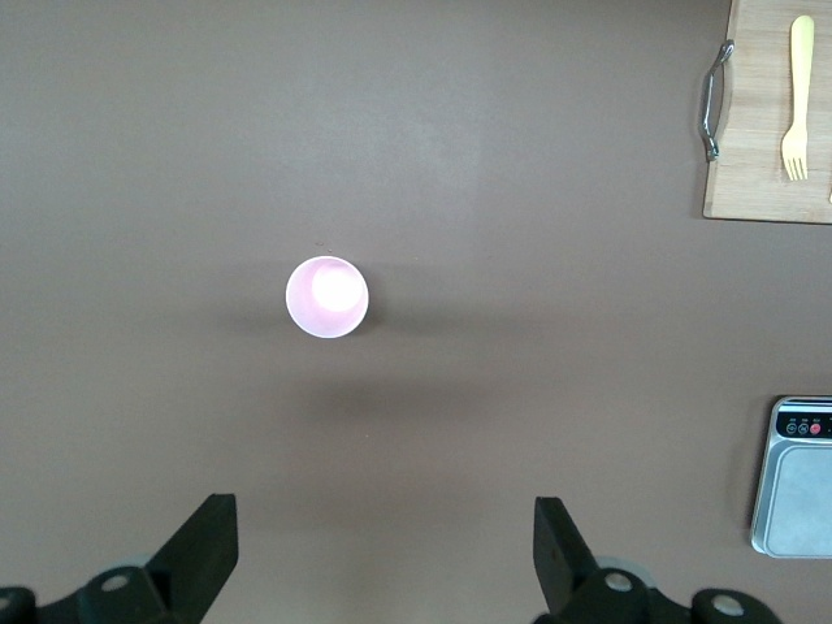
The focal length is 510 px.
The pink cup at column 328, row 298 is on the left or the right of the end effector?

Left

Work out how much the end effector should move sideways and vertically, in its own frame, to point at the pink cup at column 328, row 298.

4 in left / 2 in up

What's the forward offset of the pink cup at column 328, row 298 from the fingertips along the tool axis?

About 15 in

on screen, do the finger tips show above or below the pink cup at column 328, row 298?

Below

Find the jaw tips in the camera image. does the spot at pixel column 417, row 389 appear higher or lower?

Higher

